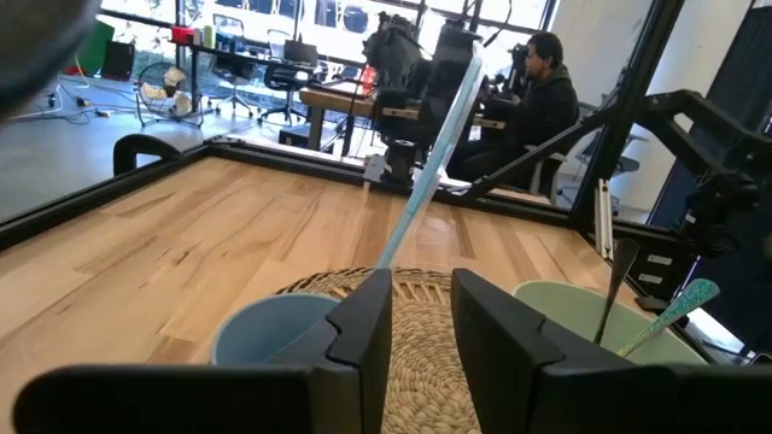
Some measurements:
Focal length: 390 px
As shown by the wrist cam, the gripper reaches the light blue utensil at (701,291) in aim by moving down.
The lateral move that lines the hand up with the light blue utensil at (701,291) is 26 cm right.
